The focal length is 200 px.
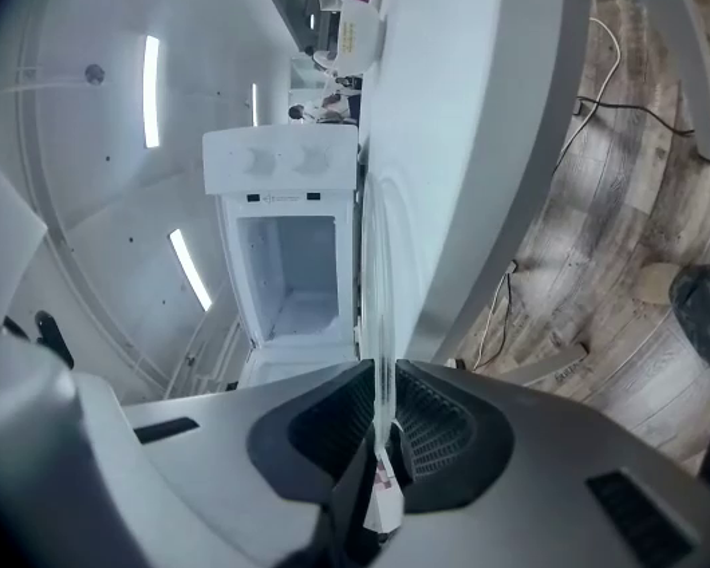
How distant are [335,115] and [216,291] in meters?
4.17

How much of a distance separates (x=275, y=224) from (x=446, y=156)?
0.55 metres

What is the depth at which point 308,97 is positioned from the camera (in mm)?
3341

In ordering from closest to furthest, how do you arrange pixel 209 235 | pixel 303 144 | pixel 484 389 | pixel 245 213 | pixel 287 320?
pixel 484 389 < pixel 303 144 < pixel 245 213 < pixel 287 320 < pixel 209 235

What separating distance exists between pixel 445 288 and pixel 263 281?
503 millimetres

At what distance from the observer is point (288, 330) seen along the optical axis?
1.635 ft

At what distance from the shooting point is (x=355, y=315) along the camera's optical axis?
44.9 centimetres

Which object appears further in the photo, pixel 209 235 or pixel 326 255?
pixel 209 235

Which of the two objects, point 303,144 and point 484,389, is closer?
point 484,389

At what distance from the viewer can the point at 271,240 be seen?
54.1 centimetres

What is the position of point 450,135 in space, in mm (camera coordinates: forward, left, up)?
(60, -36, 57)

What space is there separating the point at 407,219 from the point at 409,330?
0.213ft

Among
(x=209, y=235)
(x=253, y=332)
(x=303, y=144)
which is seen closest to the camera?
(x=303, y=144)

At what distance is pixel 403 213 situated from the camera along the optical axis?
11.4 cm

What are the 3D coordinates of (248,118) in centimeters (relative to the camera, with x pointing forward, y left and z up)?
(376.5, 272.3, 388.2)

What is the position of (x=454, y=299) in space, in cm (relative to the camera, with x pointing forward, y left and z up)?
(8.0, -4.3, -0.7)

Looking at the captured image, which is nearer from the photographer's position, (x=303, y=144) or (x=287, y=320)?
(x=303, y=144)

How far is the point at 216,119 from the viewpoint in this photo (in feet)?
9.68

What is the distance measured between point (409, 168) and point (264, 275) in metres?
0.49

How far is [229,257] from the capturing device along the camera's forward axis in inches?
13.91

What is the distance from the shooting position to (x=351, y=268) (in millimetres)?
378

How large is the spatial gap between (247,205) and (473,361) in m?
1.38

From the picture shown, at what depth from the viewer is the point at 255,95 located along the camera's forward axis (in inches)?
132.77
